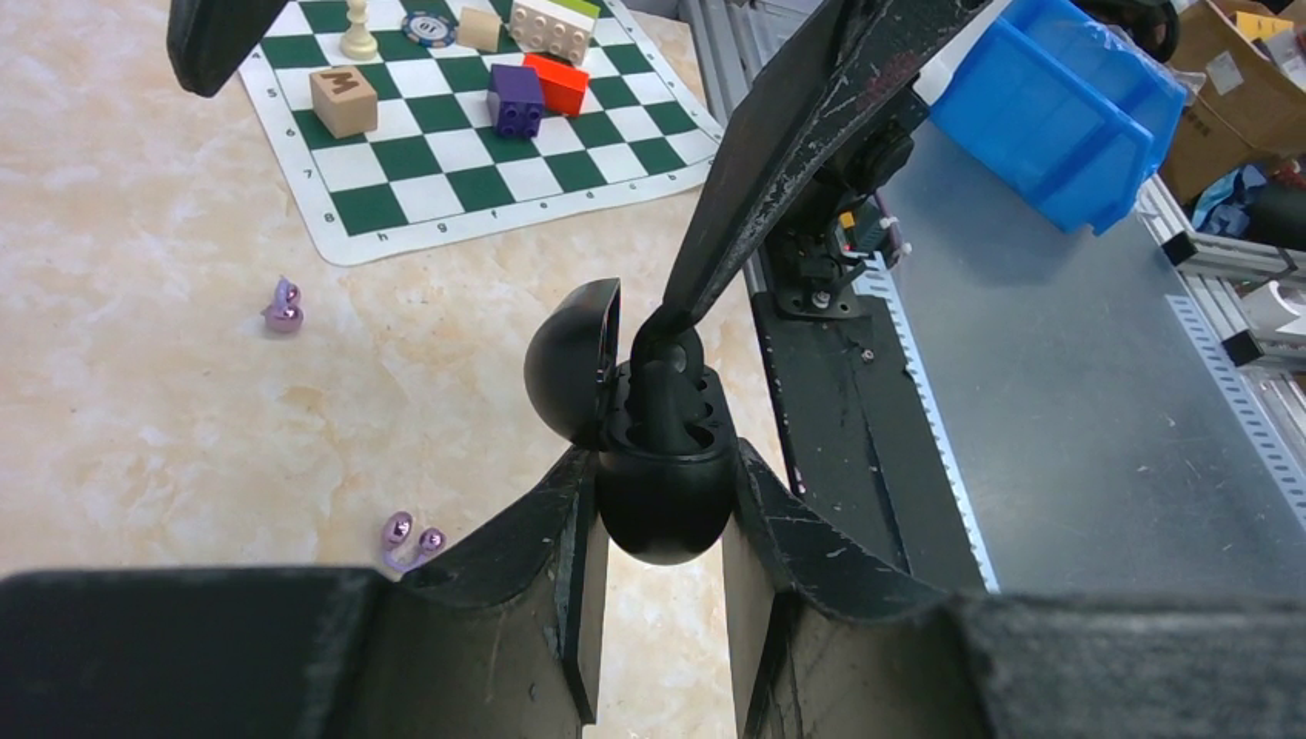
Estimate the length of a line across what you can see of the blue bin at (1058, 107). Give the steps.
True size ≈ 17.7 cm
Edges: (1008, 181), (1124, 41)
Apparent size = √((1124 − 1008)² + (181 − 41)²) = 182 px
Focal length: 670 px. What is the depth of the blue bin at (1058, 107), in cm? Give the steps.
Distance = focal length × true size ÷ apparent size = 670 × 17.7 ÷ 182 = 65.2 cm
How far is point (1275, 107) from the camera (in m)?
2.252
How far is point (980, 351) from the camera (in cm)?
53.1
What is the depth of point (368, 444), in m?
0.344
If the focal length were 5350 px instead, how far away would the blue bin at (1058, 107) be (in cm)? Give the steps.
Distance = focal length × true size ÷ apparent size = 5350 × 17.7 ÷ 182 = 520.3 cm
